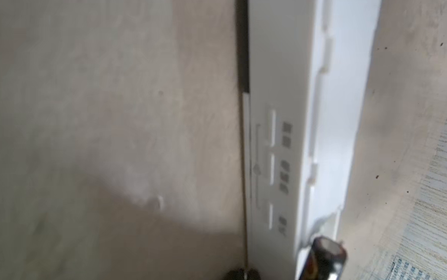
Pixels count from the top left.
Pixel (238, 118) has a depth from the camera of 3 in.
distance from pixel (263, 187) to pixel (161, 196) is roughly 1 in
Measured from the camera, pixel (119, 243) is 2 in away.
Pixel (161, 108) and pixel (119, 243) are 1 in apart.
